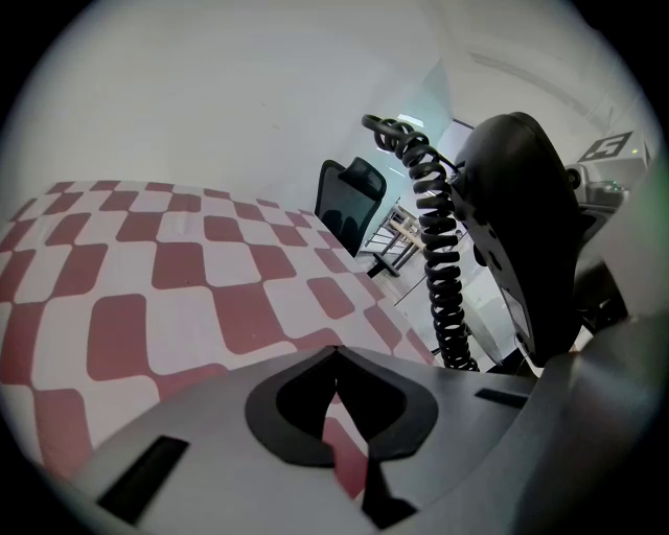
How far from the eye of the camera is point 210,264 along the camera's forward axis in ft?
0.585

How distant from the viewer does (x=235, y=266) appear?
0.200 meters

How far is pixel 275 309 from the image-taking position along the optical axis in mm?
188

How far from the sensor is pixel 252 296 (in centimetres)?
18.3

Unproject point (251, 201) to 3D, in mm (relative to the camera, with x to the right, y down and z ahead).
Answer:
(-222, -181, 375)

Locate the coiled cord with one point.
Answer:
[440,261]

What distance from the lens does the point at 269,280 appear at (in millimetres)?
218

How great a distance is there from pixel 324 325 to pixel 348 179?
0.918 metres

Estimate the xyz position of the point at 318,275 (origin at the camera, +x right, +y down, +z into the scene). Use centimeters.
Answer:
(-3.0, 1.2, 29.0)

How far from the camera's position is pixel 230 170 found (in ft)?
2.247

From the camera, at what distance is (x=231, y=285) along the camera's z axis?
176 mm

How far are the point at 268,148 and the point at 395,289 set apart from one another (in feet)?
8.018

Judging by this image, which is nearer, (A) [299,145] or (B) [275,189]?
(A) [299,145]

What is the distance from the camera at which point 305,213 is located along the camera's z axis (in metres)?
0.512

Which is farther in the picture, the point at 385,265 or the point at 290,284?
the point at 385,265

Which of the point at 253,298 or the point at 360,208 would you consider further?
the point at 360,208

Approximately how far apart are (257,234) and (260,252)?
0.182 feet

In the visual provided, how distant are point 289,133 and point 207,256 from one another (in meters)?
0.939
